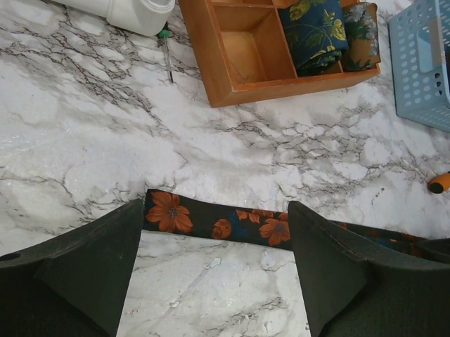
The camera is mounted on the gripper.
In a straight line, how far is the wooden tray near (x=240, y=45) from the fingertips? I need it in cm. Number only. 24.8
